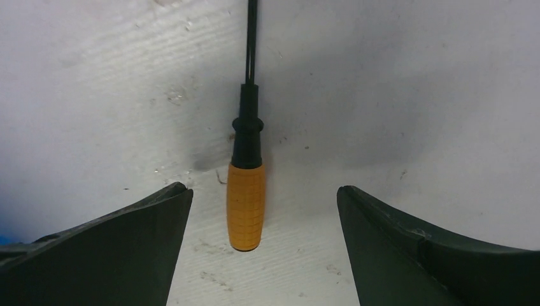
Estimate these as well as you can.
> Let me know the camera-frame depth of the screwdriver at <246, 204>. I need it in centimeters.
About 14.8 centimeters.
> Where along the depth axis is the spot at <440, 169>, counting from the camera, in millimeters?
Around 166 millimeters.
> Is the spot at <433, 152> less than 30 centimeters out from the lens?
yes
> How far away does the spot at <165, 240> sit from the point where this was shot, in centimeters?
The depth is 11.1 centimeters.
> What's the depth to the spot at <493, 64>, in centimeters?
Roughly 13.9 centimeters from the viewpoint.
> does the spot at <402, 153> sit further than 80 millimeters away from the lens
yes
